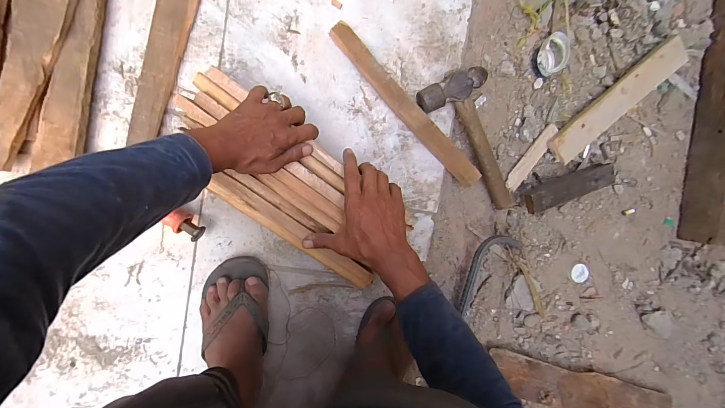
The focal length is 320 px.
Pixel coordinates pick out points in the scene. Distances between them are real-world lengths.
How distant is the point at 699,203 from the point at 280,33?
2.883 ft

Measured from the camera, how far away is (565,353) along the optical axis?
2.185 ft

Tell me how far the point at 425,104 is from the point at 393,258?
25.7cm

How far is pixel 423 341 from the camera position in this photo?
0.373 metres

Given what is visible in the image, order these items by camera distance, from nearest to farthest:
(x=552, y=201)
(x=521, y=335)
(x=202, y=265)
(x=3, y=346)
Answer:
(x=3, y=346), (x=202, y=265), (x=552, y=201), (x=521, y=335)

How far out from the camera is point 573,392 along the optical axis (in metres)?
0.637

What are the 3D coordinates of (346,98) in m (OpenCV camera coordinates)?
(-0.026, -0.172, 0.516)

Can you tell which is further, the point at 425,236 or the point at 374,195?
the point at 425,236

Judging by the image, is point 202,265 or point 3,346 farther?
point 202,265

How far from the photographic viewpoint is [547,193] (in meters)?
0.577

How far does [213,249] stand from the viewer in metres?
0.501

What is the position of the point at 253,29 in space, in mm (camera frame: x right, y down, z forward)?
(-169, -269, 490)

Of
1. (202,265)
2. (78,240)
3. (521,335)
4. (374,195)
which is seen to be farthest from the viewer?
(521,335)

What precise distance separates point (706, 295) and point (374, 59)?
2.865 feet

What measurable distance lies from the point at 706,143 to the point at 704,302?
13.62 inches

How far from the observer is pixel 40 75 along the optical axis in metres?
0.426

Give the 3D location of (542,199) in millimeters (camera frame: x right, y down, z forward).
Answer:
(325, -8, 574)

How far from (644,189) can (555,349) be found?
1.272 feet

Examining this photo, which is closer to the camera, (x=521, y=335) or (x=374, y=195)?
(x=374, y=195)

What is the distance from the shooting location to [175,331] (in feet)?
1.649

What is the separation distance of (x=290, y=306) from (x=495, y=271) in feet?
1.301

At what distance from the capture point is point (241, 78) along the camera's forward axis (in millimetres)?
494

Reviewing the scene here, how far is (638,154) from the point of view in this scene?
2.197 feet
